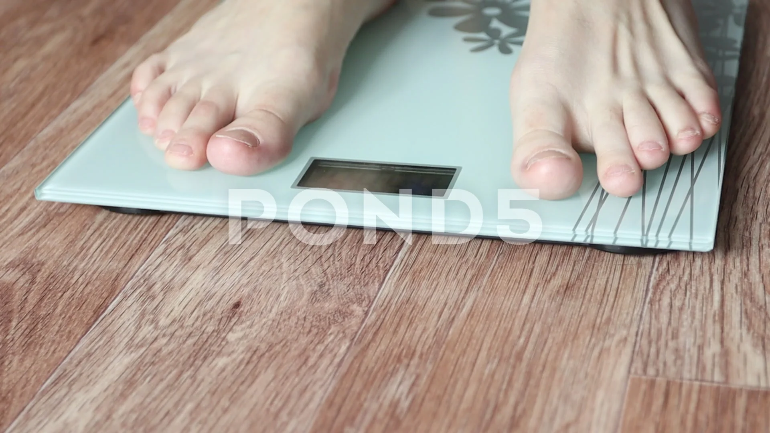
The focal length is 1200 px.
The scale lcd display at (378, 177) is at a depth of 52.9 cm.
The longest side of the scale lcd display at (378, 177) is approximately 6.6 cm.
